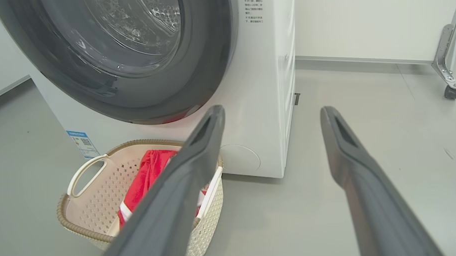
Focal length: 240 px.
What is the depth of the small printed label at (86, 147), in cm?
68.2
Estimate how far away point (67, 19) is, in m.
0.488
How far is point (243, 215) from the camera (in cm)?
57.6
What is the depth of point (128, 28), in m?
0.488
